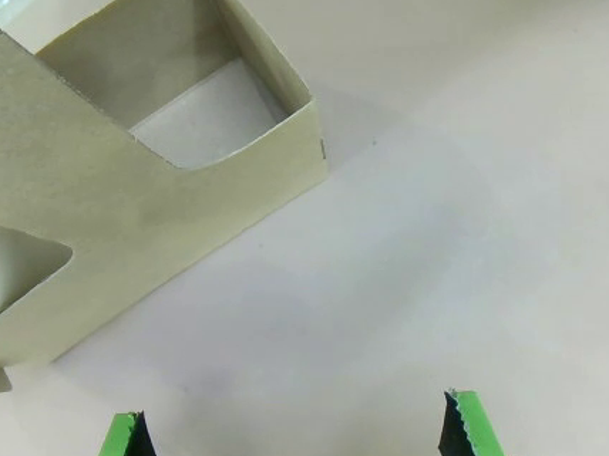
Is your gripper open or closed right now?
It is open.
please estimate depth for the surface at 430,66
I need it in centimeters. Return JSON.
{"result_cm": 26.1}
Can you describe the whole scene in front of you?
A beige cardboard holder with open compartments and cut-out sides sits at the upper left on a plain, pale surface. Two green-tipped gripper fingers show at the bottom edge. The rest of the surface is mostly empty, with some soft shadows.
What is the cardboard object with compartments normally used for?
It is normally used for holding and carrying items such as cups or drinks.
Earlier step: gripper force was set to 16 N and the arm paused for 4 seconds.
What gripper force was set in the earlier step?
16 N
